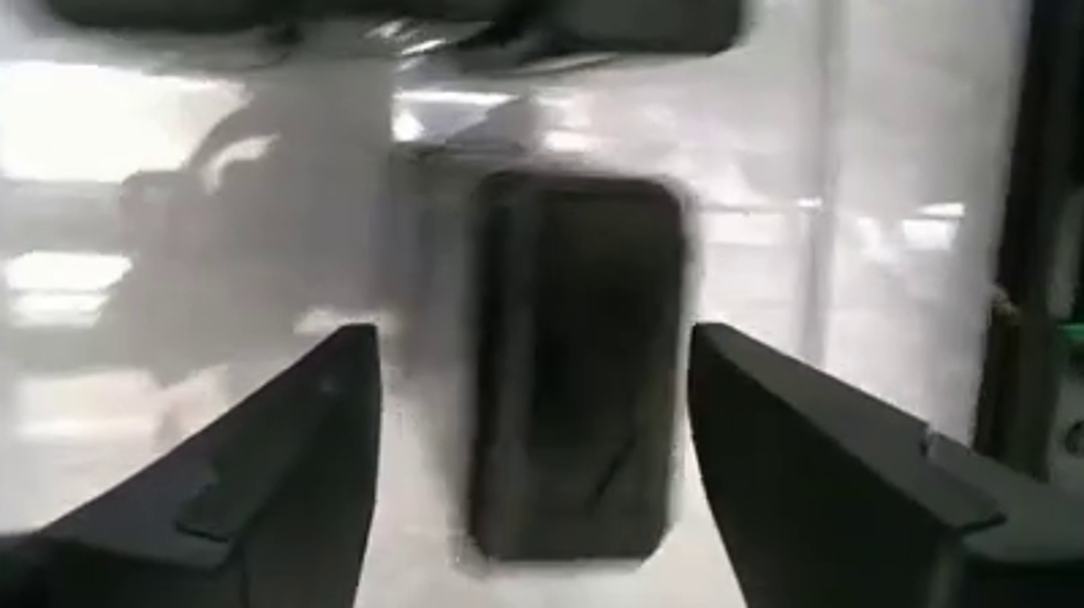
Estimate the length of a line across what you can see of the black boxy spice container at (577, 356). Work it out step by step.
True size: about 5.4 cm
Edge pixels: (572, 559), (584, 171)
Apparent size = sqrt((584 - 572)^2 + (559 - 171)^2) = 388 px
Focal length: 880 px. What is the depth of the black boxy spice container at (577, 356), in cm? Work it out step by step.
Depth = focal length * true size / apparent size = 880 * 5.4 / 388 = 12.2 cm
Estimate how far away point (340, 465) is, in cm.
8.2
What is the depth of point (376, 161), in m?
0.207
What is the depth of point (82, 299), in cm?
20.0
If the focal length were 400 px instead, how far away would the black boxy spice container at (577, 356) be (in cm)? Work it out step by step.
Depth = focal length * true size / apparent size = 400 * 5.4 / 388 = 5.6 cm
